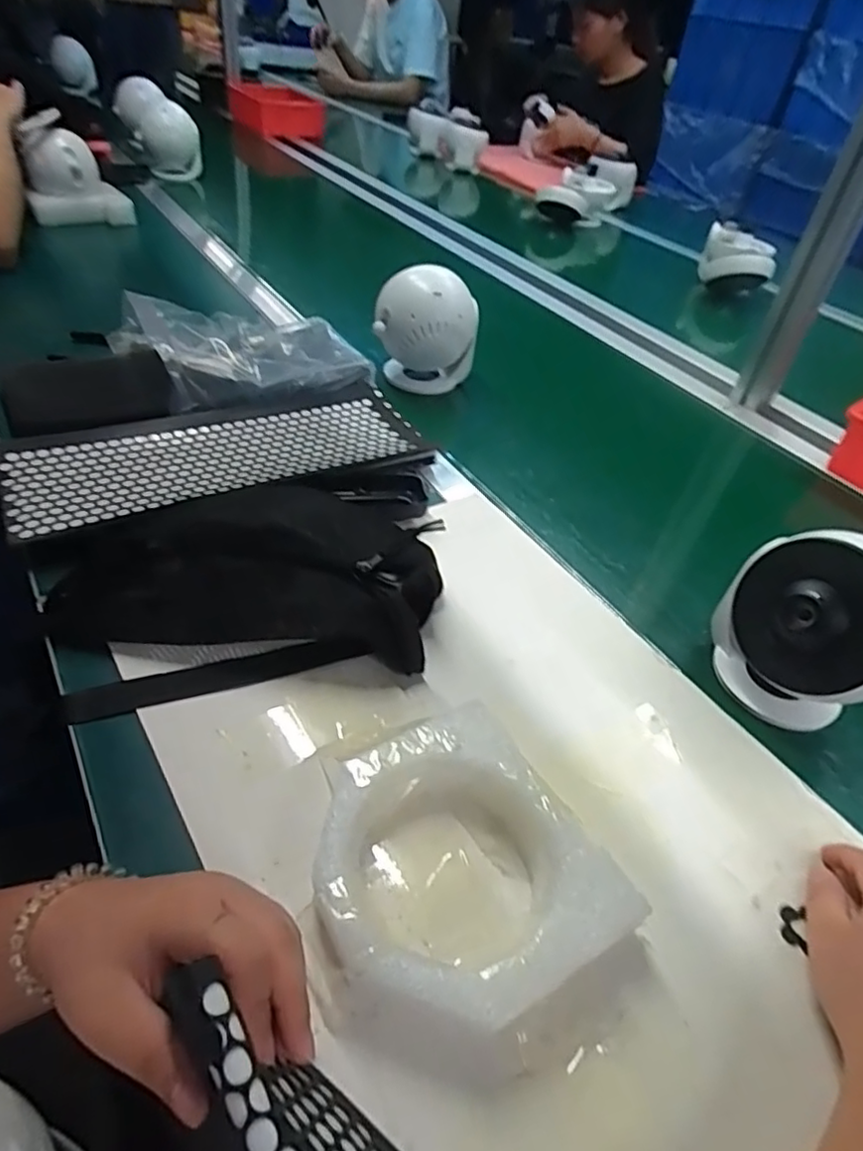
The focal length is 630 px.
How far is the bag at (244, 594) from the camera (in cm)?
46.8
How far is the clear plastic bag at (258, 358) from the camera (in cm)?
72.2
